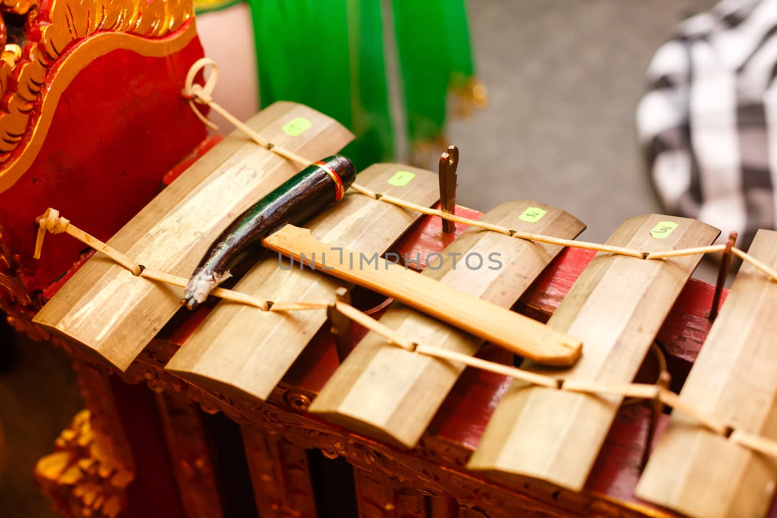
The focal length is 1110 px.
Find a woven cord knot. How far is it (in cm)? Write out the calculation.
Position in the image: (200, 89)
Opposite edges: (200, 120), (201, 58)
Size in pixels = √((201 − 200)² + (120 − 58)²) = 62 px
Real size ≈ 4.5 cm
Distance from the camera = focal length × real size / size in pixels = 1110 × 4.5 / 62 = 80.6 cm
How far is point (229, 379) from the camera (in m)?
0.625
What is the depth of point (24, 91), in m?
0.675
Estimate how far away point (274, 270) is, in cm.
68.6
